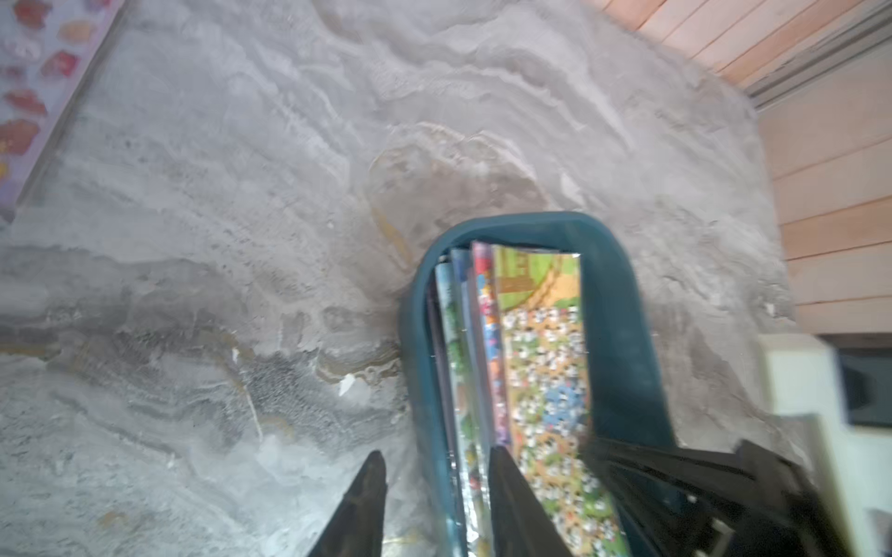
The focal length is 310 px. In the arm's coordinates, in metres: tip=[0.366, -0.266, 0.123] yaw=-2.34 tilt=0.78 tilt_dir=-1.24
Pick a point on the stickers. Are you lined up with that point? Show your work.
Stickers: at (463, 338)
Where the gripper would land if lowered straight down: (365, 408)
Gap right in the image ~ 0.044 m
Gap up in the image ~ 0.038 m
Image right, in the arm's axes = (cos(yaw), sin(yaw)) = (cos(-2.34), sin(-2.34)) = (-0.696, -0.718)
Image up, in the arm's axes = (-sin(yaw), cos(yaw)) = (0.718, -0.696)
Move = gap right * image right + gap up * image up = 0.044 * (-0.696, -0.718) + 0.038 * (0.718, -0.696) = (-0.003, -0.058) m
Goal = tip + move = (0.366, -0.266) + (-0.003, -0.058) = (0.363, -0.324) m
Length of the move = sqrt((-0.003)**2 + (-0.058)**2) = 0.058 m
Lined up (within 0.02 m)? 0.058 >= 0.02, so no
